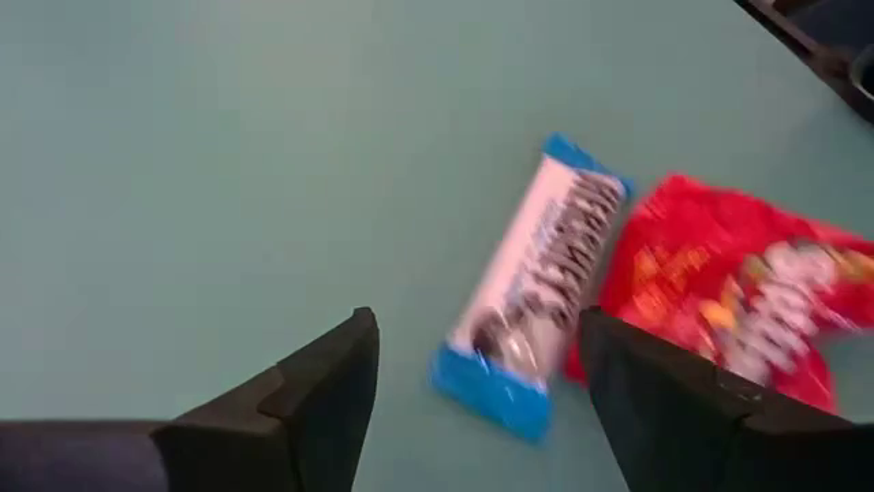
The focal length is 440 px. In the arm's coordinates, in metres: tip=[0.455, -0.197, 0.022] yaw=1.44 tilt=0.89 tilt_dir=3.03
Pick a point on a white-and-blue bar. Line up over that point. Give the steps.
White-and-blue bar: pixel (538, 279)
Spot straight below the gripper: (479, 341)
Error right in the picture ≈ 0.017 m
Error up in the picture ≈ 0.017 m
Picture right, in the arm's axes = (cos(yaw), sin(yaw)) = (cos(1.44), sin(1.44)) = (0.130, 0.991)
Picture up, in the arm's axes = (-sin(yaw), cos(yaw)) = (-0.991, 0.130)
Move = error right × picture right + error up × picture up = 0.017 × (0.130, 0.991) + 0.017 × (-0.991, 0.130) = (-0.015, 0.019) m
Target = tip + move = (0.455, -0.197) + (-0.015, 0.019) = (0.440, -0.178) m
Distance to move = √((-0.015)² + 0.019²) = 0.024 m
Already lined up (within 0.02 m)? 0.024 ≥ 0.02, so no
